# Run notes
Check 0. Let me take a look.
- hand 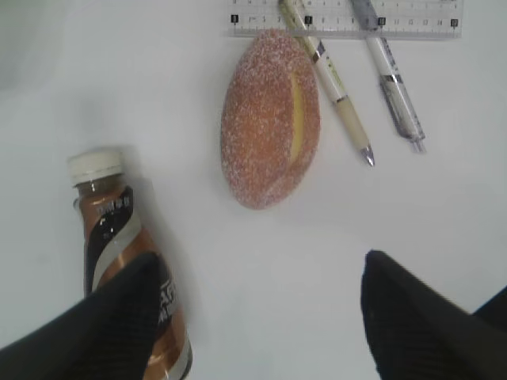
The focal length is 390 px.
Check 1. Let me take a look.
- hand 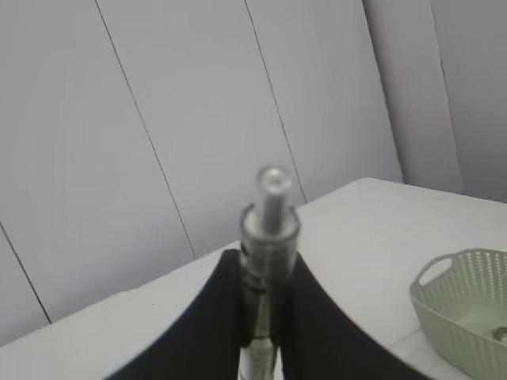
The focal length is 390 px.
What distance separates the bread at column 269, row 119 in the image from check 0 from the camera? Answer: It's roughly 0.22m from the lens.
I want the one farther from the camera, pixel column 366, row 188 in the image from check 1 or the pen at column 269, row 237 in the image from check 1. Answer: Farther: pixel column 366, row 188 in the image from check 1
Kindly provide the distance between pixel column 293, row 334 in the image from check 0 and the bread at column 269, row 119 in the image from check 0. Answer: Somewhere around 0.18m.
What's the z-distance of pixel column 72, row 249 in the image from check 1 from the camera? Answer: It's 1.02m away.
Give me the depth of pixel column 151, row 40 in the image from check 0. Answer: It's about 0.27m away.
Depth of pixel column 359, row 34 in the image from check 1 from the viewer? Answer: It's 1.23m away.
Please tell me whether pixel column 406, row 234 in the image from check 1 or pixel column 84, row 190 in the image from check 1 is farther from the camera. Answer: Pixel column 84, row 190 in the image from check 1 is further.
